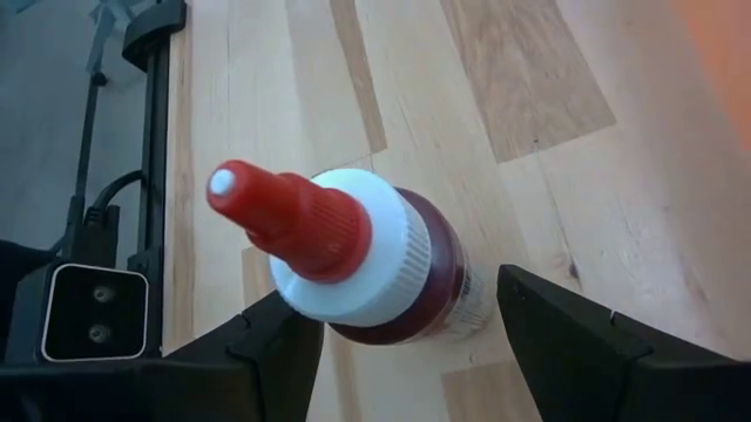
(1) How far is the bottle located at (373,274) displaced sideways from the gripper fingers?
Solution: 1.1 centimetres to the left
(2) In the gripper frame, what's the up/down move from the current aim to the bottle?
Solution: 2.4 centimetres up
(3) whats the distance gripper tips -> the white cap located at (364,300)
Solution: About 4.7 centimetres
